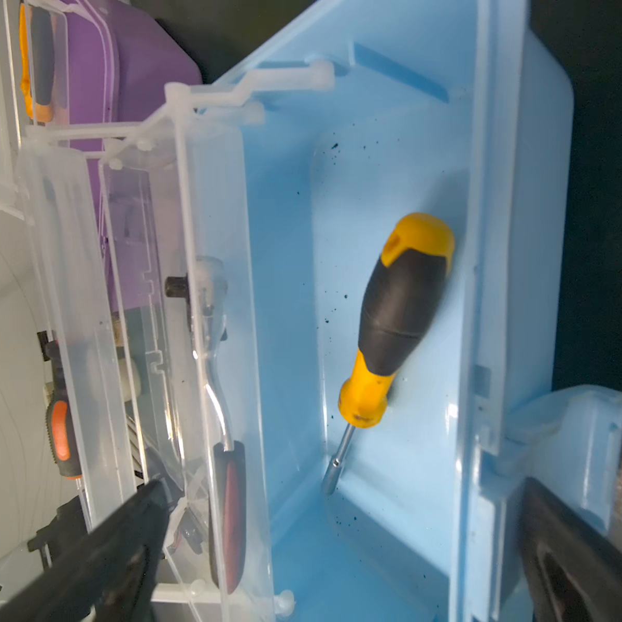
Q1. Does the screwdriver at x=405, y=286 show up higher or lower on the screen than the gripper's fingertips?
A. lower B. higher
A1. B

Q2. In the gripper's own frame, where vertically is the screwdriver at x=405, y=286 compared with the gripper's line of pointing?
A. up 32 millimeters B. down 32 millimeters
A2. A

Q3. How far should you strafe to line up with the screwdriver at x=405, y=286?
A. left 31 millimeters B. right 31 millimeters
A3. B

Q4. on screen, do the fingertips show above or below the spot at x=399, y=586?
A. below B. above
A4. B

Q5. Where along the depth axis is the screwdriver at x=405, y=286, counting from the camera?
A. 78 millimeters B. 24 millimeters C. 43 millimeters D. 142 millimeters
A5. D

